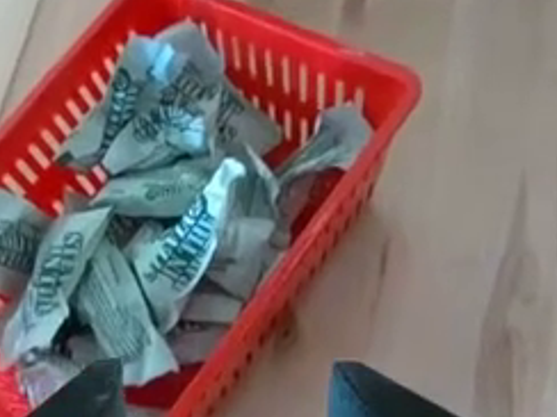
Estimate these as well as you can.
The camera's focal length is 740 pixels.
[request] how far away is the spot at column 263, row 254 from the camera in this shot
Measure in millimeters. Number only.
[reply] 234
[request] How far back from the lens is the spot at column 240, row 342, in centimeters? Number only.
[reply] 19.5
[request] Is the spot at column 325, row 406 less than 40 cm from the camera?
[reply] Yes
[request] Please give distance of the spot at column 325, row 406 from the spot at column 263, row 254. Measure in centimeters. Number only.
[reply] 5.3
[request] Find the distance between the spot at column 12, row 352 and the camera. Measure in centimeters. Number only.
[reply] 21.7
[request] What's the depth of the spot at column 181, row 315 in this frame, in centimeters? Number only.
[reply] 22.8
